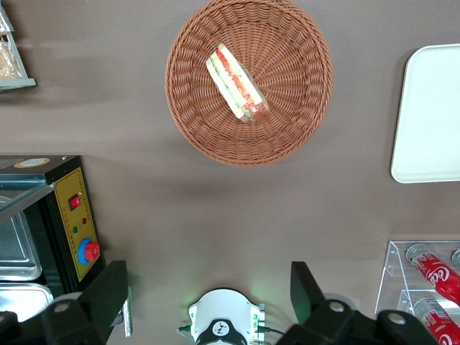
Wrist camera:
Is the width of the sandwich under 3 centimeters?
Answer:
Nope
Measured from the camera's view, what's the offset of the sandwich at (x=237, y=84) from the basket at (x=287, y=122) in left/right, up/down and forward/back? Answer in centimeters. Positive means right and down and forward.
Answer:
-10, -4, -10
